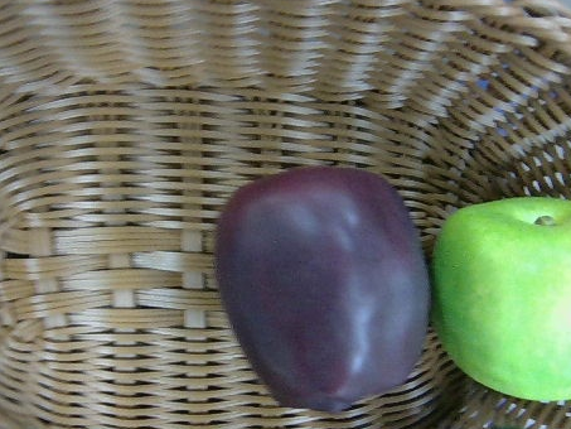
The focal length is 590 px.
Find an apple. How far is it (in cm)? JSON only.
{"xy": [545, 280], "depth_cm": 20.1}
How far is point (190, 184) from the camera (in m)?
0.248
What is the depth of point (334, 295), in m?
0.189
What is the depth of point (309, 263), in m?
0.191
